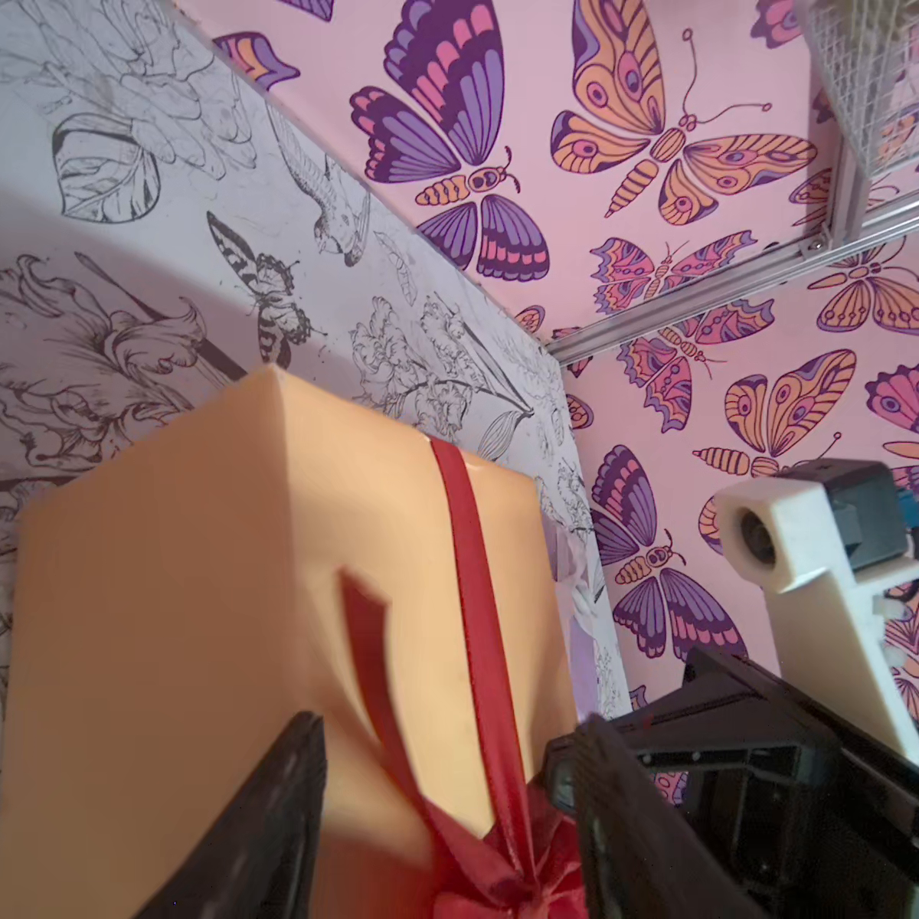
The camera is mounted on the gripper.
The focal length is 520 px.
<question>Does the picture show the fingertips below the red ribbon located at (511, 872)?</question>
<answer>no</answer>
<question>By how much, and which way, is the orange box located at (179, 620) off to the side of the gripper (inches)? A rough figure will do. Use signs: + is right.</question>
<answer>-3</answer>
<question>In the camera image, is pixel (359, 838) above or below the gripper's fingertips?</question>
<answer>below</answer>
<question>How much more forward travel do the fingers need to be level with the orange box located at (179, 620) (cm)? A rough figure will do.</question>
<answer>4</answer>
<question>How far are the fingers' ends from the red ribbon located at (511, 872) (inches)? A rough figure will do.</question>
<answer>3</answer>
